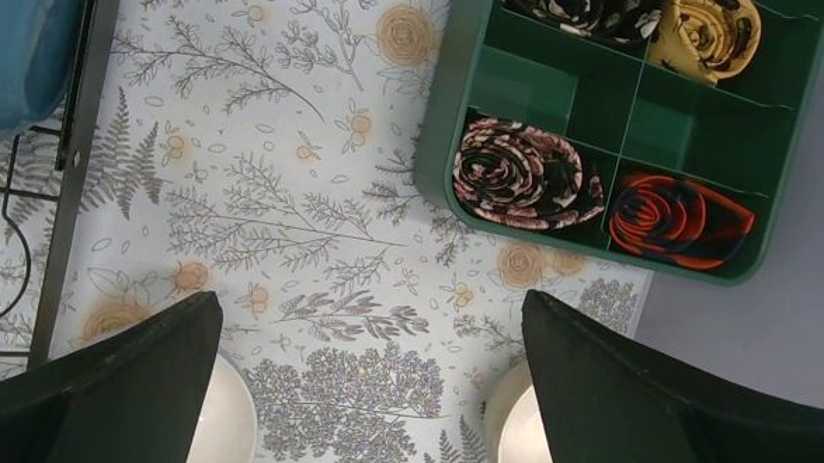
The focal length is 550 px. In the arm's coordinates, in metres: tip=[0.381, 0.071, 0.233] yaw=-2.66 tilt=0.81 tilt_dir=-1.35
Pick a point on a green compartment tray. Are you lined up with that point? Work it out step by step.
Green compartment tray: at (625, 103)
Spot straight below the gripper: (286, 230)
Gap right in the picture ≈ 0.205 m
Gap up in the picture ≈ 0.082 m
Picture right, in the arm's axes = (cos(yaw), sin(yaw)) = (cos(-2.66), sin(-2.66)) = (-0.886, -0.463)
Picture up, in the arm's axes = (-sin(yaw), cos(yaw)) = (0.463, -0.886)
Move = gap right * picture right + gap up * picture up = 0.205 * (-0.886, -0.463) + 0.082 * (0.463, -0.886) = (-0.144, -0.168) m
New position = tip + move = (0.381, 0.071) + (-0.144, -0.168) = (0.237, -0.097) m
Length of the move = sqrt((-0.144)^2 + (-0.168)^2) = 0.221 m
Lined up (within 0.02 m)? 0.221 >= 0.02, so no
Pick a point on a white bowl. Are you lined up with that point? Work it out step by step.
White bowl: at (525, 458)
Spot straight below the gripper: (286, 230)
Gap right in the picture ≈ 0.174 m
Gap up in the picture ≈ -0.173 m
Picture right, in the arm's axes = (cos(yaw), sin(yaw)) = (cos(-2.66), sin(-2.66)) = (-0.886, -0.463)
Picture up, in the arm's axes = (-sin(yaw), cos(yaw)) = (0.463, -0.886)
Move = gap right * picture right + gap up * picture up = 0.174 * (-0.886, -0.463) + (-0.173) * (0.463, -0.886) = (-0.234, 0.073) m
New position = tip + move = (0.381, 0.071) + (-0.234, 0.073) = (0.147, 0.144) m
Length of the move = sqrt((-0.234)^2 + 0.073^2) = 0.245 m
Lined up (within 0.02 m)? 0.245 >= 0.02, so no
